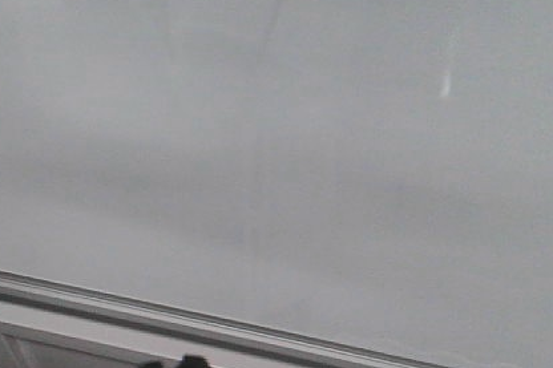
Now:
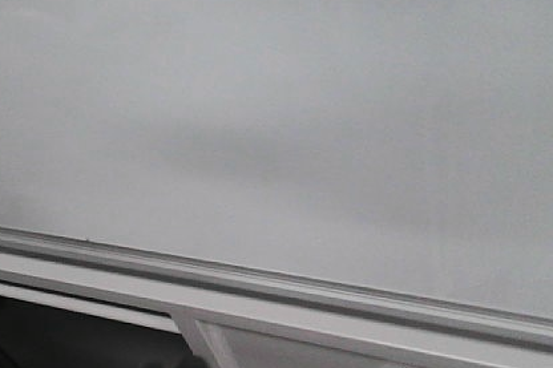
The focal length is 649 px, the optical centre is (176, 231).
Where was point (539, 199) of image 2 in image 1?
[309, 233]
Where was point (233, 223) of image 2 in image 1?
[42, 238]
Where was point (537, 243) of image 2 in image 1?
[308, 272]
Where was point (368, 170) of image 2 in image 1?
[168, 196]
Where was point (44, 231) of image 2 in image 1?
out of view
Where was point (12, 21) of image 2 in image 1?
out of view
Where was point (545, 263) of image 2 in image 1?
[315, 290]
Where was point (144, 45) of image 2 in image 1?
out of view
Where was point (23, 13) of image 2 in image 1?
out of view
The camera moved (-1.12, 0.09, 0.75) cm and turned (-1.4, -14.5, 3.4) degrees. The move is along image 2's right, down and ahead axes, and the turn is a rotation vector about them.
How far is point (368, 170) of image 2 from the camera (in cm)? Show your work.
In image 1: (168, 196)
Lens distortion: small
Corrected for the turn = (168, 196) rotated by (1.4, 14.5, -3.4) degrees = (333, 174)
Shift in x = 333 - 368 = -35 px
Pixels from centre = 333 - 176 = 157 px
Depth = (focal length × move right - pixels from centre × move ahead) / shift = (649 × (-1.12) - 157 × 0.75) / (-35) = (-726.88 - 117.75) / (-35) = -844.63 / (-35) = 24.1 cm
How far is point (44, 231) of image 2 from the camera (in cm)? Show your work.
In image 1: out of view, so can't triangulate
Estimated depth ≈ 39.6 cm
